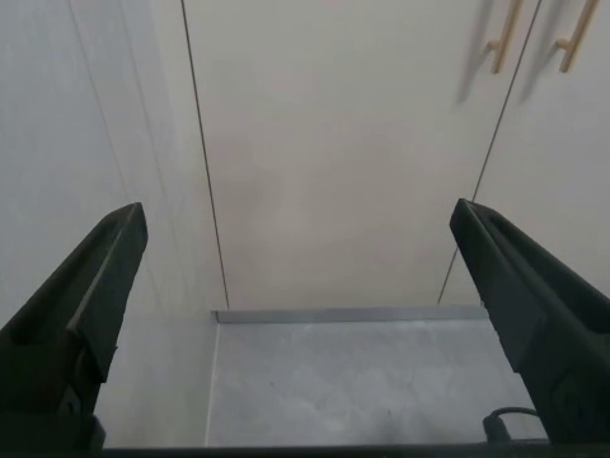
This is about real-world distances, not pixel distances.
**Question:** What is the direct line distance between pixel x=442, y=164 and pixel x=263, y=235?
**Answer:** Approximately 29.4 centimeters.

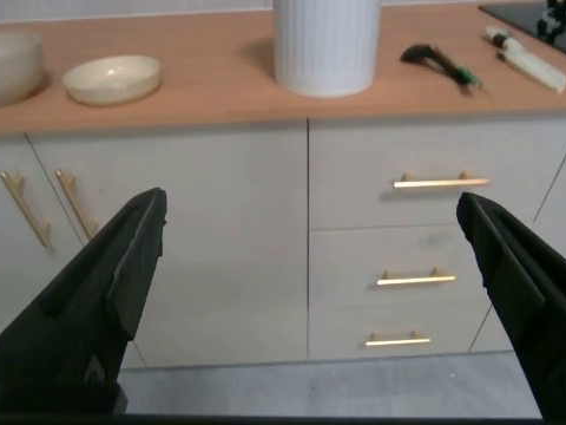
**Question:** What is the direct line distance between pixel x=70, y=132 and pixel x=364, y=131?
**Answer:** Approximately 39.5 centimeters.

